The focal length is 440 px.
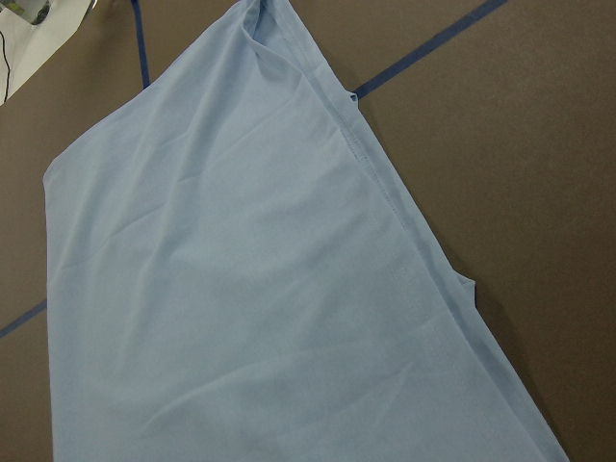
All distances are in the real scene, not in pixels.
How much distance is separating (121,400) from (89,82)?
0.403 metres

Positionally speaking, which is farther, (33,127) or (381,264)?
(33,127)

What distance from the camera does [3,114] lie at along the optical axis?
672mm

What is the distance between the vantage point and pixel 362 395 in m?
0.251

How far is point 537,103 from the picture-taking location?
255 millimetres

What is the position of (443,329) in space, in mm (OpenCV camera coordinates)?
(72, 54, 238)

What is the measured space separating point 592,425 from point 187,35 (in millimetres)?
481

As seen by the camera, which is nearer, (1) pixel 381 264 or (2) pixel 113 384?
(1) pixel 381 264

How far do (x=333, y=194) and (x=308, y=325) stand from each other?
90 millimetres

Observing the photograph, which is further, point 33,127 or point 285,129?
point 33,127

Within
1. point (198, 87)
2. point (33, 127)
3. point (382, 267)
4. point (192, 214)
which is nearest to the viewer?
point (382, 267)

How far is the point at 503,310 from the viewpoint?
0.229m

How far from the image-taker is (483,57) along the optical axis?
282 mm

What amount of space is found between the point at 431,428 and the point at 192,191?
264 millimetres

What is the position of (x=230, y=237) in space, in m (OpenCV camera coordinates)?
(-0.061, 0.006, 0.343)

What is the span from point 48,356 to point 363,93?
1.209 ft

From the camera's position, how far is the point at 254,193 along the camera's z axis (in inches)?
13.58

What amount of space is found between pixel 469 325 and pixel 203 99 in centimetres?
31.5

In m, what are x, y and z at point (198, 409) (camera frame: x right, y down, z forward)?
(-0.076, 0.123, 0.305)

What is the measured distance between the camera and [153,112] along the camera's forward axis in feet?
1.500

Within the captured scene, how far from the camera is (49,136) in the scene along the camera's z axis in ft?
1.862

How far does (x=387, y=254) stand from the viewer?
0.270 metres

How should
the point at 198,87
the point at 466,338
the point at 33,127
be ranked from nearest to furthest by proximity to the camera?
the point at 466,338 → the point at 198,87 → the point at 33,127
